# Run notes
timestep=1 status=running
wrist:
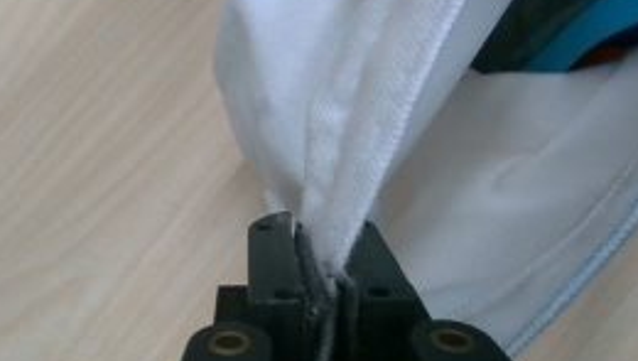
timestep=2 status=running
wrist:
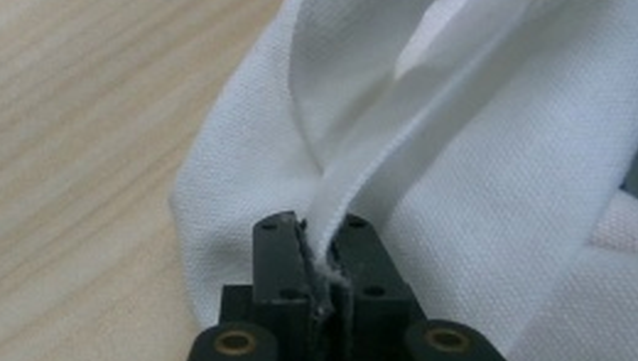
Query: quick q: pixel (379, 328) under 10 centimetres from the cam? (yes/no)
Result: yes
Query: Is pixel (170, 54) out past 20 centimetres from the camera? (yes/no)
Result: no
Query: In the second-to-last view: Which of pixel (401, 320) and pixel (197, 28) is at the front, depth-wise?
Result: pixel (401, 320)
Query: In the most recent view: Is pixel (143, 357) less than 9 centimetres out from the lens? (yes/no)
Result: no
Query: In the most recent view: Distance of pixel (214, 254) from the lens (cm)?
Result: 9.9
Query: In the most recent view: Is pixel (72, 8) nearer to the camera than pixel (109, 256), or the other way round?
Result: pixel (109, 256)
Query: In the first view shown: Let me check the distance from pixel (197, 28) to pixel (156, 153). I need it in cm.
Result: 6.7
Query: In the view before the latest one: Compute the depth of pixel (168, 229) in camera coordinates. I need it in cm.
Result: 24.2
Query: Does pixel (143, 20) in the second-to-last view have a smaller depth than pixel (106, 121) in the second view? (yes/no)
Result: no
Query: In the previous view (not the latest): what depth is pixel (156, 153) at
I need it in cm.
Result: 24.9
